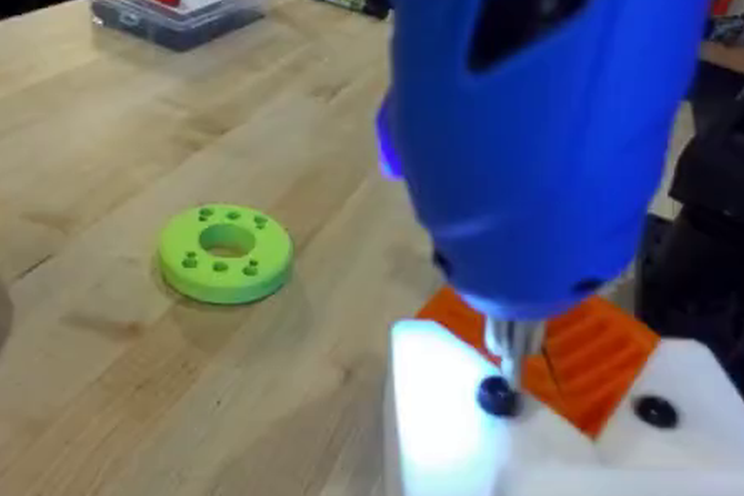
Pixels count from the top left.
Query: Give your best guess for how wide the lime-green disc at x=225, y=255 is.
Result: ~8.5 cm.
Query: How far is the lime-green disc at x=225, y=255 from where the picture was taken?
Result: ~42.1 cm.
